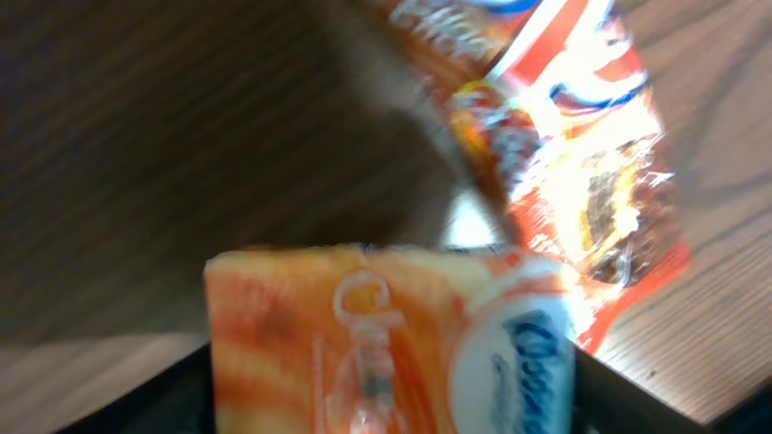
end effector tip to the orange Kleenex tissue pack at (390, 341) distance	0.030 metres
